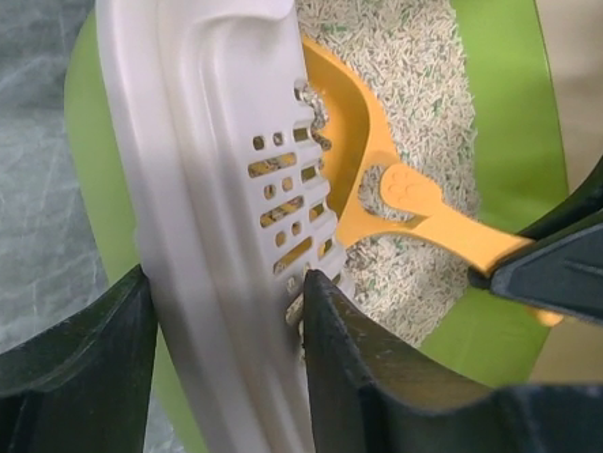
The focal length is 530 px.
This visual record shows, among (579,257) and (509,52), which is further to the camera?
(509,52)

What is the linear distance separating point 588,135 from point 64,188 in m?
0.332

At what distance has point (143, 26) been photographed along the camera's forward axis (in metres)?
0.114

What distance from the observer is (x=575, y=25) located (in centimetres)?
34.1

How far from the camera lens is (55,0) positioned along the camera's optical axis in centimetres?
27.7

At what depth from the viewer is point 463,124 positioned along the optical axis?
37.2cm

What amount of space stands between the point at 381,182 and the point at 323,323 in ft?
0.463

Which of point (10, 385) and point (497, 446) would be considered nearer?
point (497, 446)

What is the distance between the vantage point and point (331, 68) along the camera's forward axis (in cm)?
22.6

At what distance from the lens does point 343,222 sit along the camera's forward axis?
0.242 m

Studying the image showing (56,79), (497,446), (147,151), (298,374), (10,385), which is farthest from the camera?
(56,79)

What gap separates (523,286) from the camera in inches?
10.08

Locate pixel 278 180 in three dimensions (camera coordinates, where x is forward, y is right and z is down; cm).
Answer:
(13.7, -0.6, -1.2)

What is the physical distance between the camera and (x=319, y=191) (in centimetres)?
15.5

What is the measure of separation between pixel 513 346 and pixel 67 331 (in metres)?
0.324

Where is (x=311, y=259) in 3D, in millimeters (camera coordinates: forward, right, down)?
(154, 3, 9)

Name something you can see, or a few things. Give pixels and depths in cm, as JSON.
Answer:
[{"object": "litter box", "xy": [192, 90], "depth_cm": 12.0}]

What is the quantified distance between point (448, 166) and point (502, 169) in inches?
1.79
